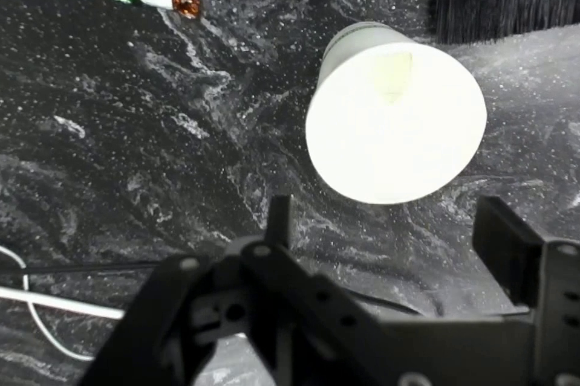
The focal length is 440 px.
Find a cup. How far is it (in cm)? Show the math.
Position in the image: (393, 131)
Endpoints: (316, 88), (471, 159)
Span in pixels = sqrt((471 - 316)^2 + (159 - 88)^2) = 170 px
Physical span ≈ 7.9 cm
Depth = focal length * physical span / span in pixels = 440 * 7.9 / 170 = 20.4 cm
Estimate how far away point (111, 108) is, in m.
0.323
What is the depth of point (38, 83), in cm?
31.3
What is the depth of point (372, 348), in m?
0.077
